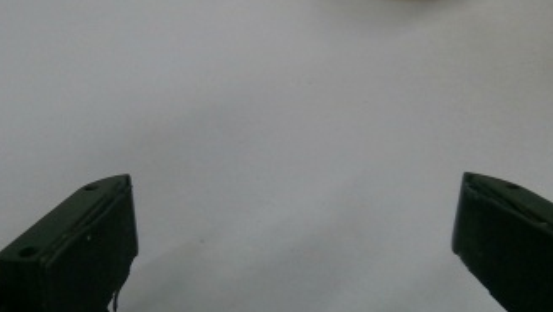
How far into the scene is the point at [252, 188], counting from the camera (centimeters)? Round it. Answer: 14 cm.
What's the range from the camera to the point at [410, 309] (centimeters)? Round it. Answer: 12 cm.
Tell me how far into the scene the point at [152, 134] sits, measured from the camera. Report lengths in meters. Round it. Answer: 0.15 m.
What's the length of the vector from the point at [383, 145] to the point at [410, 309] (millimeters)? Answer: 69 mm.
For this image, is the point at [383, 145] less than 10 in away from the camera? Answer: Yes.
